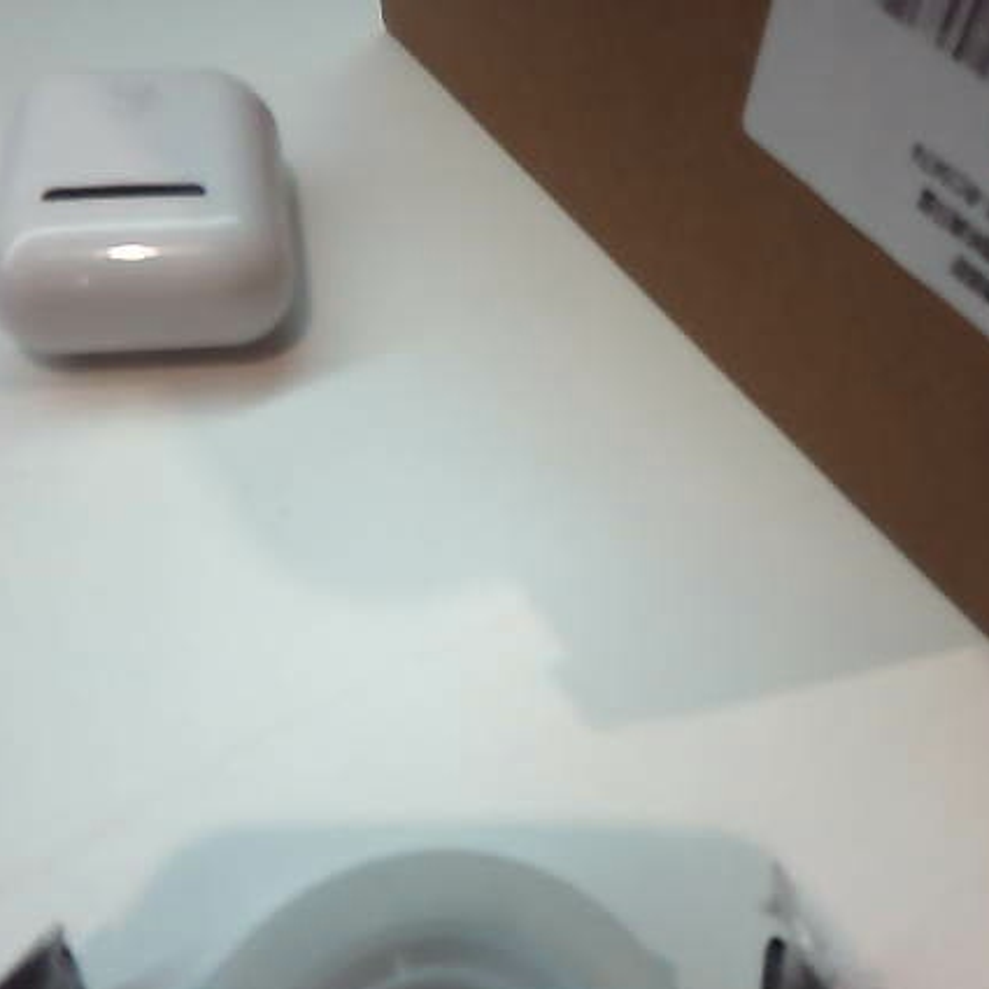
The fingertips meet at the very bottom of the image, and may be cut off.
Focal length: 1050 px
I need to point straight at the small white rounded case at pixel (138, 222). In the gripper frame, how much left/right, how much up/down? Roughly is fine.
Go 4 cm left and 5 cm up.

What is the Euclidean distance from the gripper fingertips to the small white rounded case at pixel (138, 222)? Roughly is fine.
10 cm away.

